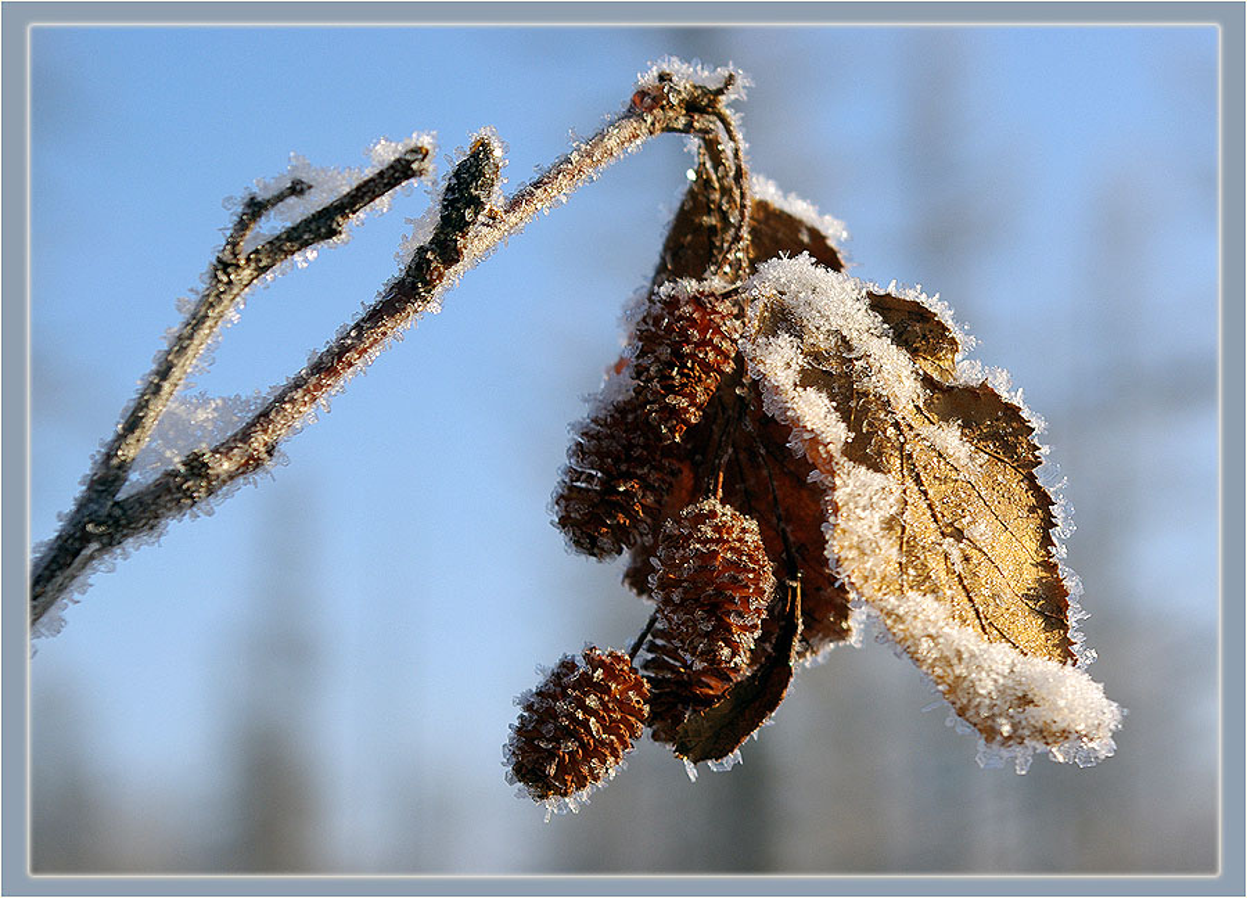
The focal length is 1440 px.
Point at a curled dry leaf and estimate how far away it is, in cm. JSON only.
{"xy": [930, 503], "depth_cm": 11.0}
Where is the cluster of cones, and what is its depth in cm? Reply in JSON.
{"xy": [686, 555], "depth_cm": 11.1}
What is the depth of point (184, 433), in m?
0.100
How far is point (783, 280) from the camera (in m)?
0.118
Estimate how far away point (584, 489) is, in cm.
12.0
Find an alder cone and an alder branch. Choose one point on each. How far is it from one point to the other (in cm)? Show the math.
Alder cone: at (704, 610), depth ≈ 11.1 cm
Alder branch: at (374, 323), depth ≈ 10.2 cm
Gap across the image ≈ 3.2 cm
Depth gap = 11.1 - 10.2 = 0.9 cm
Distance = √(gap across the image² + depth gap²) = √(3.2² + 0.9²) = 3.3 cm
